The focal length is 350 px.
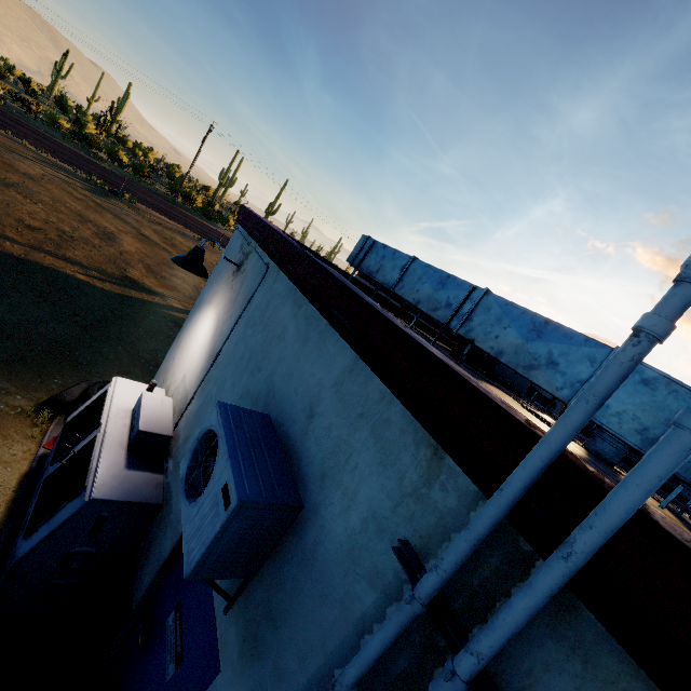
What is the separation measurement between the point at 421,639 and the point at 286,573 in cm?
84

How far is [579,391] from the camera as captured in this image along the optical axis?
197 centimetres

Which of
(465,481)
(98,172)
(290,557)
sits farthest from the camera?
(98,172)

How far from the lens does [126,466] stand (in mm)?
3479

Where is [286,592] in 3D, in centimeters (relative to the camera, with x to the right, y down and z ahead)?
(-29, 123, 173)

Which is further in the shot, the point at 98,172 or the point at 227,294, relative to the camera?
the point at 98,172

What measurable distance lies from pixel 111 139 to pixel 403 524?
7270 cm

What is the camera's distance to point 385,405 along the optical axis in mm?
1681

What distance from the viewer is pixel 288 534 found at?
1.87 m

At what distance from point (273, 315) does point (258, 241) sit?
1.40 m

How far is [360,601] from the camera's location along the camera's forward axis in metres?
1.40

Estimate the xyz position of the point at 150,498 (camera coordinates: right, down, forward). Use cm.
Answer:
(-188, 147, 333)

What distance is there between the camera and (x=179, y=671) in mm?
2295

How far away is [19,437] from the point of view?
486cm

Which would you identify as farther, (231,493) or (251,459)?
(251,459)

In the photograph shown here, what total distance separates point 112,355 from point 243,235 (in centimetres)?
520

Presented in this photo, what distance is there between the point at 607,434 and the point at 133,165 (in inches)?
1594

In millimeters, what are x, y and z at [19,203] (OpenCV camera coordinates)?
(-11711, -5108, 12430)

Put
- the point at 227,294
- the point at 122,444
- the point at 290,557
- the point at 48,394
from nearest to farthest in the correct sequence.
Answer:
the point at 290,557
the point at 122,444
the point at 227,294
the point at 48,394

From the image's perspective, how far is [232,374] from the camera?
3295 mm

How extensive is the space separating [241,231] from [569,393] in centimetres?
455

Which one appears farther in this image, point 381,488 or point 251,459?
point 251,459

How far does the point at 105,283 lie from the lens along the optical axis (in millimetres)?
10844
